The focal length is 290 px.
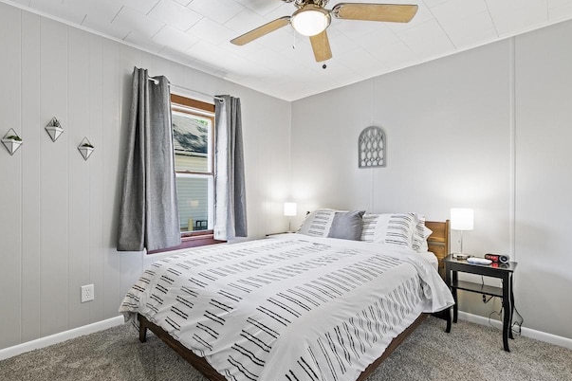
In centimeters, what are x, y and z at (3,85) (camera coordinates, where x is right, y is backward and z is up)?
(-206, -214, 77)

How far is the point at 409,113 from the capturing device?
3241 millimetres

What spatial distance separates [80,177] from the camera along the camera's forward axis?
251 cm

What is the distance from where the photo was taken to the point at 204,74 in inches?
134

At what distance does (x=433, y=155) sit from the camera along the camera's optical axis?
3.07 m

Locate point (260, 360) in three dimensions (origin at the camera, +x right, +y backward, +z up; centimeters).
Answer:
(-11, -131, -75)

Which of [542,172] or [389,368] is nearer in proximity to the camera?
[389,368]

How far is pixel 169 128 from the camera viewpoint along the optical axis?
2925mm

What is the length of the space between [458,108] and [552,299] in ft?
6.00

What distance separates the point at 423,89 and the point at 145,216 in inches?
122

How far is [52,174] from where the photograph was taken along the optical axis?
237 cm

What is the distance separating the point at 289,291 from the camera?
1.58 metres

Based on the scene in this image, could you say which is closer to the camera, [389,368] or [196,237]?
[389,368]

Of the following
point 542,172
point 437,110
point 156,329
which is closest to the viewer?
point 156,329

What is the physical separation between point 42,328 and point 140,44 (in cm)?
256

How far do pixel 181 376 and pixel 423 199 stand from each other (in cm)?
269

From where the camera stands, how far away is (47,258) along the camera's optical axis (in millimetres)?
2337

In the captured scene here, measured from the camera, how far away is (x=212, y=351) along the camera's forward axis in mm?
1522

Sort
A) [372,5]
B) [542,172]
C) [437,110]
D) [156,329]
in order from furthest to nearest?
[437,110]
[542,172]
[156,329]
[372,5]

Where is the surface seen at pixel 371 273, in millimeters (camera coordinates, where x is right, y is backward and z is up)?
(565, -1956, -548)

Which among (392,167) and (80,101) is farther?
(392,167)

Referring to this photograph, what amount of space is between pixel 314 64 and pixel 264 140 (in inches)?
50.2

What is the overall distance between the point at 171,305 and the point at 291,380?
40.0 inches
